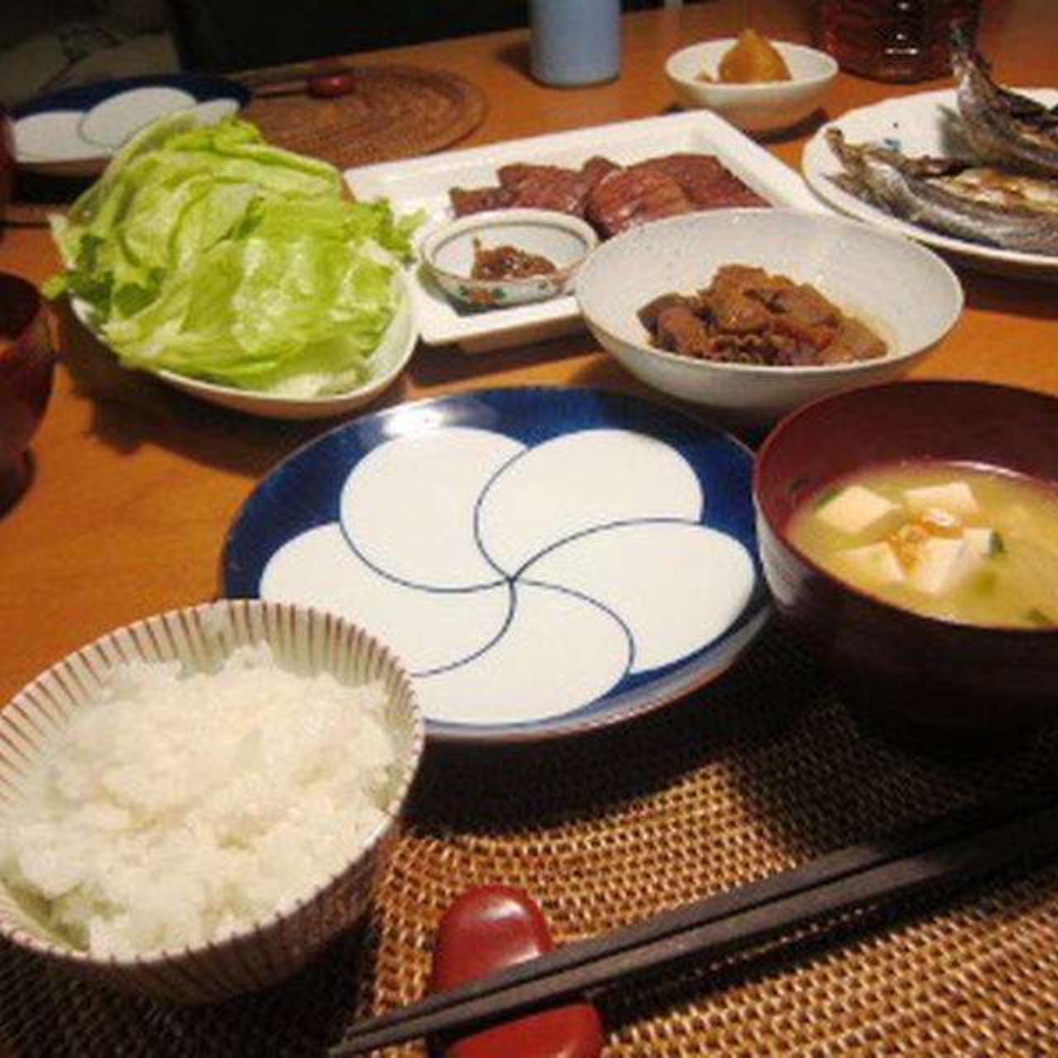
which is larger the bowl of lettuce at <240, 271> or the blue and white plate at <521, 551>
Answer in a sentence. The blue and white plate is the larger one.
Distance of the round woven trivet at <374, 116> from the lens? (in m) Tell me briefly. Maybe 1.098 m.
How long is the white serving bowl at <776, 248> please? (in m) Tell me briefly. Probably 0.172 m.
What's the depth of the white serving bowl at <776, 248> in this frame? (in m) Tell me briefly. 0.794 m, roughly.
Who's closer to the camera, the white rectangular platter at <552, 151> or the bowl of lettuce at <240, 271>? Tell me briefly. the bowl of lettuce
